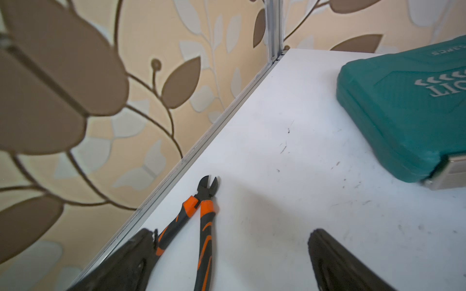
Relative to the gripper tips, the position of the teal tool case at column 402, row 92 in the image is higher.
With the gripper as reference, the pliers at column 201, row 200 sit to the left.
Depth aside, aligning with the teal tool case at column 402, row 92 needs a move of 0.221 m to the right and 0.050 m up.
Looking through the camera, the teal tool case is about 0.211 m away.
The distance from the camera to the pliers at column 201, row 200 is 0.230 m.
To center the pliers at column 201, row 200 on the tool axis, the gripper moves 0.044 m to the left and 0.082 m down.
